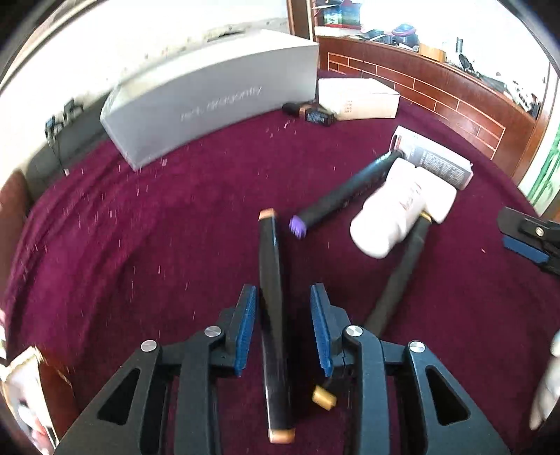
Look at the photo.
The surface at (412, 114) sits 10.1 inches from the camera.
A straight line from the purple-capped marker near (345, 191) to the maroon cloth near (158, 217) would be 6.6 inches long.
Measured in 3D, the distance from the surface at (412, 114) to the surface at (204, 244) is 13.9 inches.
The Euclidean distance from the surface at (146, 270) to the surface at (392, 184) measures 7.7 inches.
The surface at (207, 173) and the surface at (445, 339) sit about 9.8 inches from each other.
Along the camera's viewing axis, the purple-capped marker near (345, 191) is 6.0 inches out.
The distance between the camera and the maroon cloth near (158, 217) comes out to 7.0 inches.
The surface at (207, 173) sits 8.0 inches from the camera.
